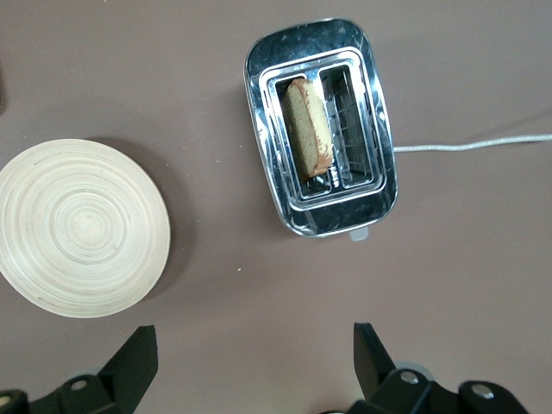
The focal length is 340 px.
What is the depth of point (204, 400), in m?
0.647
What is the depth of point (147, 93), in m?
0.554
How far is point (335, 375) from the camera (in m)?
0.644
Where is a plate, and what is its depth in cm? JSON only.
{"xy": [83, 225], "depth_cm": 56.2}
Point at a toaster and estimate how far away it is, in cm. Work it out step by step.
Location: (379, 138)
Edges: (298, 25), (345, 231)
Size in pixels = √((345 − 298)² + (231 − 25)²) = 211 px
Actual size ≈ 24.6 cm
Distance from the camera = focal length × actual size / size in pixels = 340 × 24.6 / 211 = 39.6 cm
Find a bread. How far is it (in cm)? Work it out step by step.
Location: (310, 138)
Edges: (296, 78), (320, 174)
Size in pixels = √((320 − 296)² + (174 − 78)²) = 99 px
Actual size ≈ 10.9 cm
Distance from the camera = focal length × actual size / size in pixels = 340 × 10.9 / 99 = 37.4 cm
